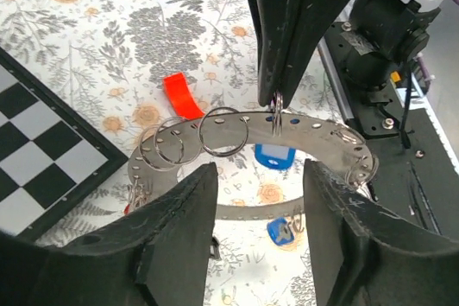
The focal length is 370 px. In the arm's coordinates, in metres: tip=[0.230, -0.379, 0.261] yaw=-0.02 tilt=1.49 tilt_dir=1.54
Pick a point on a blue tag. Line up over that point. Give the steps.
Blue tag: pixel (276, 156)
Going straight down, the gripper lands at: (227, 291)
Error right in the image ≈ 0.013 m
Error up in the image ≈ 0.026 m
Image right, in the arm's axes = (cos(yaw), sin(yaw)) = (cos(-0.02), sin(-0.02)) = (1.000, -0.020)
Image up, in the arm's axes = (-sin(yaw), cos(yaw)) = (0.020, 1.000)
Move = error right × image right + error up × image up = 0.013 × (1.000, -0.020) + 0.026 × (0.020, 1.000) = (0.014, 0.026) m
Goal = tip + move = (0.230, -0.379) + (0.014, 0.026) = (0.244, -0.353) m
Distance to move = √(0.014² + 0.026²) = 0.030 m
Lined up before moving (within 0.02 m)? 0.030 ≥ 0.02, so no
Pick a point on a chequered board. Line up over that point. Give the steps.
Chequered board: pixel (4, 159)
Going straight down, the gripper lands at: (227, 291)
Error right in the image ≈ -0.225 m
Error up in the image ≈ 0.107 m
Image right, in the arm's axes = (cos(yaw), sin(yaw)) = (cos(-0.02), sin(-0.02)) = (1.000, -0.020)
Image up, in the arm's axes = (-sin(yaw), cos(yaw)) = (0.020, 1.000)
Move = error right × image right + error up × image up = -0.225 × (1.000, -0.020) + 0.107 × (0.020, 1.000) = (-0.223, 0.112) m
Goal = tip + move = (0.230, -0.379) + (-0.223, 0.112) = (0.007, -0.267) m
Distance to move = √((-0.223)² + 0.112²) = 0.250 m
Lined up before moving (within 0.02 m)? 0.250 ≥ 0.02, so no
